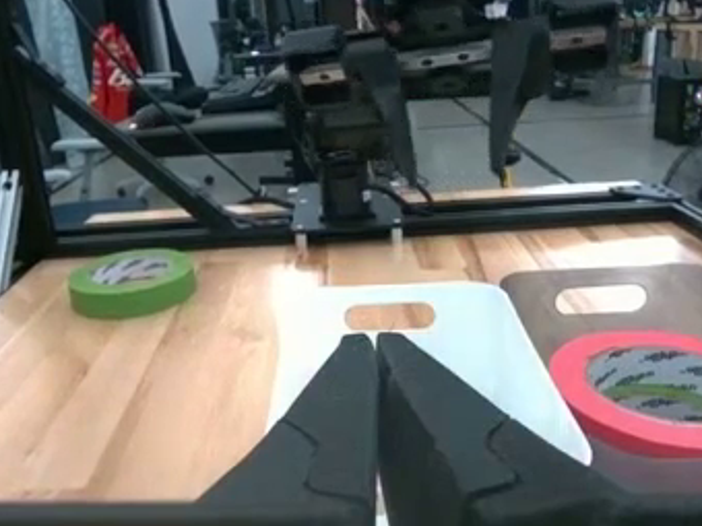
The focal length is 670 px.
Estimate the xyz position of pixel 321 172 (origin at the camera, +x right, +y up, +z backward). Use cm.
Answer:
(-3.5, 10.3, -75.4)

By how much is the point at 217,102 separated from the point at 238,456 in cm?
103.5

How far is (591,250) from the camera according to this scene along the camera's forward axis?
0.70 m

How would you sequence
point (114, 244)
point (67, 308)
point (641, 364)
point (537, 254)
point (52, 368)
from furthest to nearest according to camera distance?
point (114, 244) > point (537, 254) > point (67, 308) > point (52, 368) > point (641, 364)

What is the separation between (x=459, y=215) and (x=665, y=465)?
526 millimetres

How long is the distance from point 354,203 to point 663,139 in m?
3.87

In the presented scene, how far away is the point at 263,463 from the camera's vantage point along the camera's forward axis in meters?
0.06

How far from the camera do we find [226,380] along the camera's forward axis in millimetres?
485

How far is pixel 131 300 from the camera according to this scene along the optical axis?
597 mm

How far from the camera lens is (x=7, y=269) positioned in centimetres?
68.1

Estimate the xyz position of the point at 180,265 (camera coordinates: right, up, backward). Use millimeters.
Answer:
(-170, -2, -658)

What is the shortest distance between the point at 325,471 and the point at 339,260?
2.098 ft

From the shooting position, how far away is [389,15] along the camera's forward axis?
0.37m

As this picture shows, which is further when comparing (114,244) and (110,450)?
(114,244)

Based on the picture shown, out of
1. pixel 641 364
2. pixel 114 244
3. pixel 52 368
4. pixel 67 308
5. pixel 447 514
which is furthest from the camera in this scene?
pixel 114 244

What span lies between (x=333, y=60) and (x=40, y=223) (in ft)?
1.67

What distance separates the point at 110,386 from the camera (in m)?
0.48

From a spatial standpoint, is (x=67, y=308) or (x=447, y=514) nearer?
(x=447, y=514)

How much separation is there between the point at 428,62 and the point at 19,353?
1.317 ft

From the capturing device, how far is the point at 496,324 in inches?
15.14

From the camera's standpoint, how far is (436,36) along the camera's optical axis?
14.48 inches

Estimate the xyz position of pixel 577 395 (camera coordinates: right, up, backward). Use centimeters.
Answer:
(11.5, -6.8, -35.2)

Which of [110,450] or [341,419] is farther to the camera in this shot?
[110,450]
